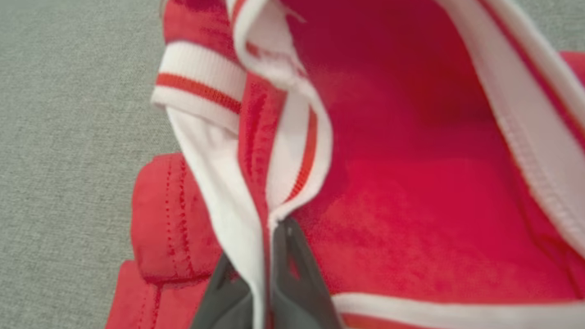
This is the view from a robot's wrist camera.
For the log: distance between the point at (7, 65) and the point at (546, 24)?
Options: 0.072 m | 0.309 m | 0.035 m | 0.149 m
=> 0.309 m
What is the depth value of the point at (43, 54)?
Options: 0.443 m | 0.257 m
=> 0.257 m
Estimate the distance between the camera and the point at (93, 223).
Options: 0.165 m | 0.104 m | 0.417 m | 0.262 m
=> 0.165 m
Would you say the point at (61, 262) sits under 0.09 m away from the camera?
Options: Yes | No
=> No
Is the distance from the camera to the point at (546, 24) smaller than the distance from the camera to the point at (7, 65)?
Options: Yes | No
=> Yes
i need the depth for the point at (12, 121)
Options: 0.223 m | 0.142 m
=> 0.223 m
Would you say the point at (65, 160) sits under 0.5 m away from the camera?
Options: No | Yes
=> Yes
